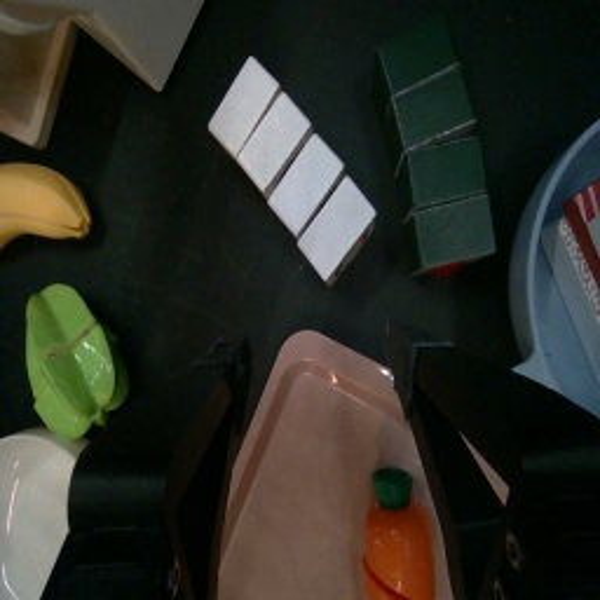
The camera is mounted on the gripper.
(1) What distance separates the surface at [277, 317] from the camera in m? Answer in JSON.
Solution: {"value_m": 0.220}
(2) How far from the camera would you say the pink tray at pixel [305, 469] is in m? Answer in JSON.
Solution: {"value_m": 0.213}
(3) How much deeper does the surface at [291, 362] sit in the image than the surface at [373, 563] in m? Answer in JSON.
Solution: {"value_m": 0.027}
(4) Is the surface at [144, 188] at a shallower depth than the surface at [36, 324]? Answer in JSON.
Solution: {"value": false}
